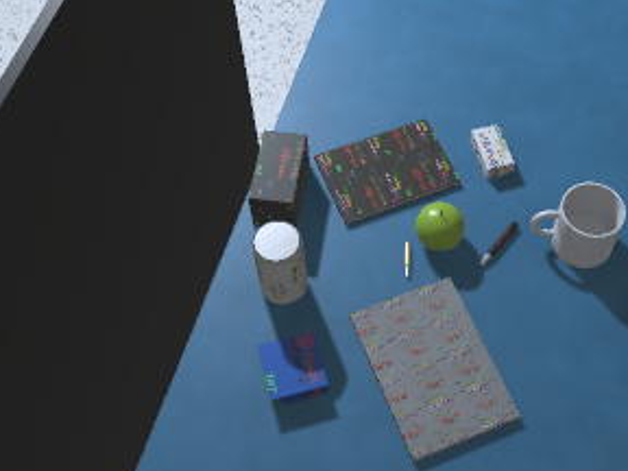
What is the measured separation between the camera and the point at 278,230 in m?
1.299

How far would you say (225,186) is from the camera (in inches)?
90.77

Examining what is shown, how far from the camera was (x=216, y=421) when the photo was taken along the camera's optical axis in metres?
1.298

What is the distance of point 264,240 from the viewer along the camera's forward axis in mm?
1291

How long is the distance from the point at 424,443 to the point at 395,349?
135 millimetres

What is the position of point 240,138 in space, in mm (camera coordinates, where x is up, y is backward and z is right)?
(229, -2335, -170)

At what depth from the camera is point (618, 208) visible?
1.347 metres

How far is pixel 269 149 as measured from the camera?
1425mm

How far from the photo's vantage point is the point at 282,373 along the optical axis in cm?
129.5

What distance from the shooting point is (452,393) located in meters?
1.285

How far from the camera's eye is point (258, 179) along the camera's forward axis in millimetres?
1399

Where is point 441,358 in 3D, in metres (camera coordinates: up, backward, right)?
(-0.166, -1.311, 0.172)

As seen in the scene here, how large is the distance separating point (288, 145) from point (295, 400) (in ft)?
1.215

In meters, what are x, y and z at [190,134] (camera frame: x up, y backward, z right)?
(0.203, -1.995, -0.244)
